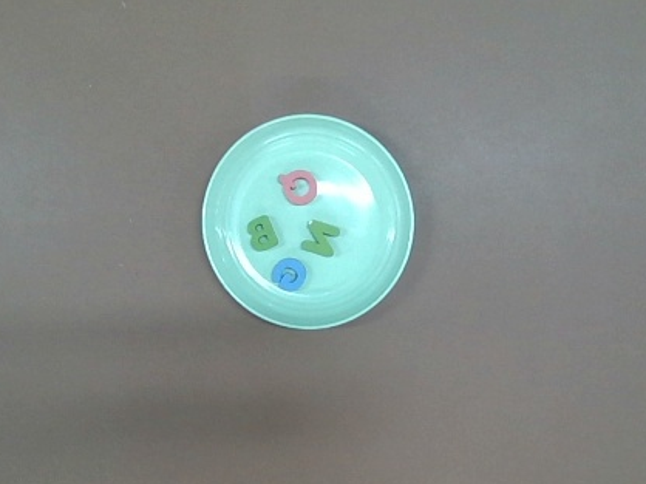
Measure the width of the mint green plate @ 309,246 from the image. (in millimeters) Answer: Just about 197 millimeters.
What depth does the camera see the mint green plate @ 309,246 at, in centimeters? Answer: Estimated at 58.0 centimeters.
